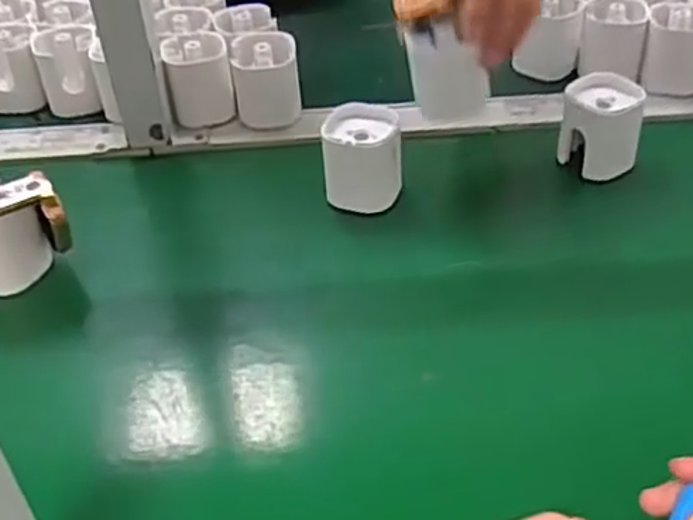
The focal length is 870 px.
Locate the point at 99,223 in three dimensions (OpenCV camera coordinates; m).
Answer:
(-0.194, -0.028, 0.691)

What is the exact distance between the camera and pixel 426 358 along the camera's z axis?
0.722m

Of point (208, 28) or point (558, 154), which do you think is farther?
point (208, 28)

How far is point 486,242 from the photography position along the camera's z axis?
72.5 cm

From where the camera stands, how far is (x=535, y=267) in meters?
0.739

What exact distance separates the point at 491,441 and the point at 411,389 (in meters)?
0.088

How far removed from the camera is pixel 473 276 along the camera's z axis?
727 millimetres

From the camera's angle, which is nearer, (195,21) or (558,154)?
(558,154)

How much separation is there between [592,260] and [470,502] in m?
0.230

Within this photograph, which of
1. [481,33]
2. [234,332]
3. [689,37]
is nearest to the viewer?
[481,33]

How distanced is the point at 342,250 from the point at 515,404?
0.205 m

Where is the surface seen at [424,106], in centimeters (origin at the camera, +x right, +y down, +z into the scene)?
(5.8, -11.4, 64.7)

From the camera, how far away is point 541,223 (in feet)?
2.404

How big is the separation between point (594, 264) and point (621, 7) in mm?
235

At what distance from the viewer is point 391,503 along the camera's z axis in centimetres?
71.7

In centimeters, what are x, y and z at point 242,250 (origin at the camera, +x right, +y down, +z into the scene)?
(-8.2, -0.7, 68.5)

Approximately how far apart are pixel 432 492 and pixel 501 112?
0.335 metres

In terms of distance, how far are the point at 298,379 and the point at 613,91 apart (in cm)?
33.8

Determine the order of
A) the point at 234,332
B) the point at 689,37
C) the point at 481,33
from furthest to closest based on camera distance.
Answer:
the point at 689,37 → the point at 234,332 → the point at 481,33

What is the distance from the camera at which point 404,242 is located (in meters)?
0.707

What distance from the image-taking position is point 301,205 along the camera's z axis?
70.4 cm

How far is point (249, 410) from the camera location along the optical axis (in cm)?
68.5
